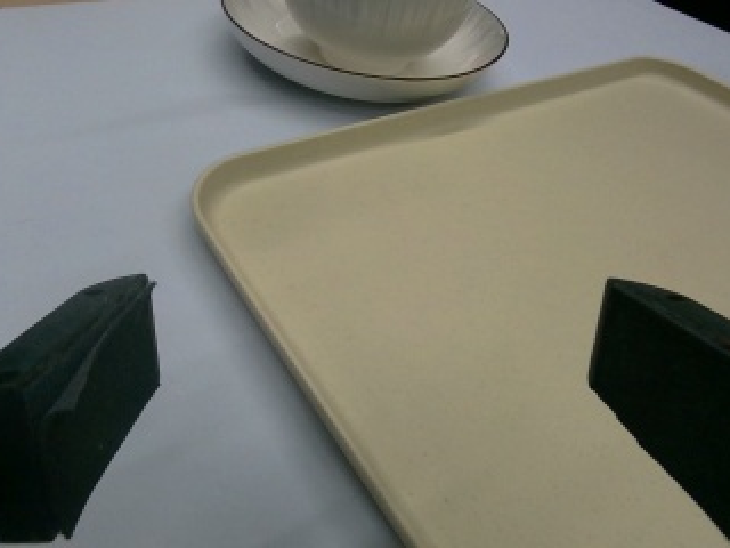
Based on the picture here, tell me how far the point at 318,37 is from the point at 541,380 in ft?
0.699

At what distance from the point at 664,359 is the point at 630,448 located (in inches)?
4.18

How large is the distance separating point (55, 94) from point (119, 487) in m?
0.217

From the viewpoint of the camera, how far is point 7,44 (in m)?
0.274

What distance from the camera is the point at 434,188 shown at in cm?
24.6

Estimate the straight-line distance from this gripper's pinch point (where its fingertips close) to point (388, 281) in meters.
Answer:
0.086

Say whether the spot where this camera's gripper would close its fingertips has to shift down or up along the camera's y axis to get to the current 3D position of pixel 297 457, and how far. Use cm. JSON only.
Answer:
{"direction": "down", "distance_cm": 4.7}

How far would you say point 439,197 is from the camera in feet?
0.794

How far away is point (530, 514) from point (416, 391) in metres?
0.048

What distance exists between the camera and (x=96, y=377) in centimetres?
6.9

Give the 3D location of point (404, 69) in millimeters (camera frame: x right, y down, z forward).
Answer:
(24, -127, 310)

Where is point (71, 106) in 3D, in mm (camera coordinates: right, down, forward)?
(-152, -87, 245)

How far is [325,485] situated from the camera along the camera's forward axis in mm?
143

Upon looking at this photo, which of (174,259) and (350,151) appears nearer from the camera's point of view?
(174,259)

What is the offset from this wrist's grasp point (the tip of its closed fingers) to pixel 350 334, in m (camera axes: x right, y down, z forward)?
(-0.006, 0.014, 0.065)

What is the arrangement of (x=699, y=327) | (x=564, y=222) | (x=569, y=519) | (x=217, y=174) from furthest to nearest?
(x=564, y=222) > (x=217, y=174) > (x=569, y=519) > (x=699, y=327)

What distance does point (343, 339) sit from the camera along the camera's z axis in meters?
0.176

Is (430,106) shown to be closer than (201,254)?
No

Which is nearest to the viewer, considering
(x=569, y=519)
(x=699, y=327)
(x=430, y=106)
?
(x=699, y=327)

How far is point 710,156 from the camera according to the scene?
0.318 metres

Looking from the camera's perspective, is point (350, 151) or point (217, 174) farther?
point (350, 151)

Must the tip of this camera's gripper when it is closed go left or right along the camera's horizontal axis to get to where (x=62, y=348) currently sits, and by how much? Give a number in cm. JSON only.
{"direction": "left", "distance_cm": 4.2}

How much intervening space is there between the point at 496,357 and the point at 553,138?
0.170 m

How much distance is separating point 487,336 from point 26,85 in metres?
0.265

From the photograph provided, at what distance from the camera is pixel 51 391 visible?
6.0 centimetres

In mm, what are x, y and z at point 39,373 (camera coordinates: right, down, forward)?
(-41, 12, 59)

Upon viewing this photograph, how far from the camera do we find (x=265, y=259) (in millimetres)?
194
